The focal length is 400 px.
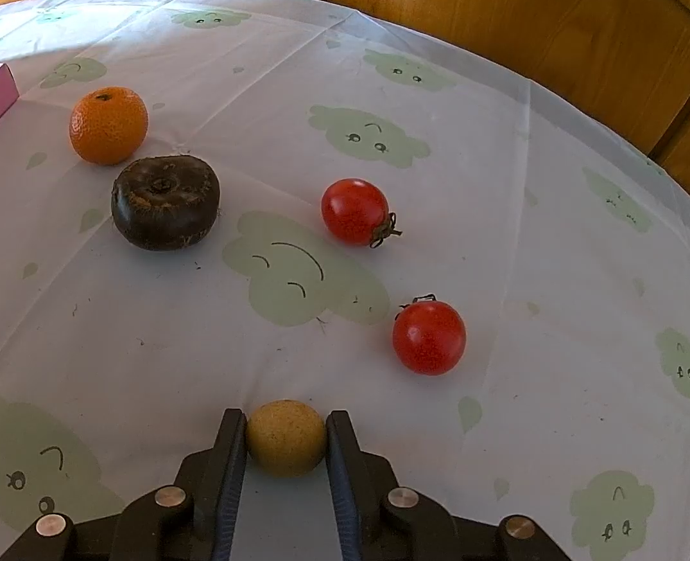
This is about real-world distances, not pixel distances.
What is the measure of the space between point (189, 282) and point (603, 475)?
0.193 metres

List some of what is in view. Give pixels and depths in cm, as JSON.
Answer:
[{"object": "cloud-print cloth", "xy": [518, 254], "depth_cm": 18.1}, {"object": "dark brown fruit", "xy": [165, 201], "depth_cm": 12.8}, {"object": "small yellow-brown fruit", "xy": [285, 437], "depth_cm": 10.2}]

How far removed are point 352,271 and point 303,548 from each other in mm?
102

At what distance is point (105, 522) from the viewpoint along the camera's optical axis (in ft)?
0.199

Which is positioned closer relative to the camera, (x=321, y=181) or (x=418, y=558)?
(x=418, y=558)

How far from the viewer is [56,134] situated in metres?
0.166

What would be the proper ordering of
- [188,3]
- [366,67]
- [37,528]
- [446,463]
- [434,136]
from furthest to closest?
[188,3], [366,67], [434,136], [446,463], [37,528]

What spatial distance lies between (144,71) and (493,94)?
0.247 m

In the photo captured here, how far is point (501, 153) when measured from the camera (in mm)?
223

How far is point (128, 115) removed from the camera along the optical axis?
147mm

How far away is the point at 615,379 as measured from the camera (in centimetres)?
15.7

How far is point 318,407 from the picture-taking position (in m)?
0.125

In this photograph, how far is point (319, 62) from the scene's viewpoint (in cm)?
23.9

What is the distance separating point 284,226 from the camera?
161 millimetres

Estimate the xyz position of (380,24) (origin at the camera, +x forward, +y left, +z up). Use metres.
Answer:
(0.294, -0.040, 0.225)

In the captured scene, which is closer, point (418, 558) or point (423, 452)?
point (418, 558)

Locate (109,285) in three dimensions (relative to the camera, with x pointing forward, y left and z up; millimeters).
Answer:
(130, 88, 0)

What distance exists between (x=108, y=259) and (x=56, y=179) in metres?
0.065
